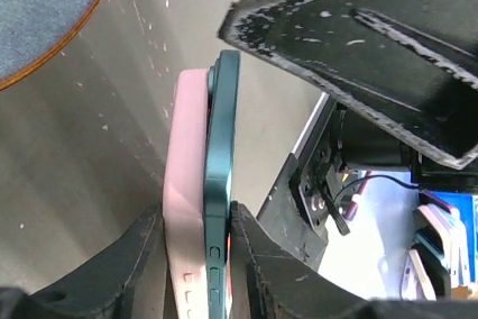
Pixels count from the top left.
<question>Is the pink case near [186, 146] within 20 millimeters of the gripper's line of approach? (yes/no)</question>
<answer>no</answer>
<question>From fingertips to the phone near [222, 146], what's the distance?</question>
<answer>~1.4 inches</answer>
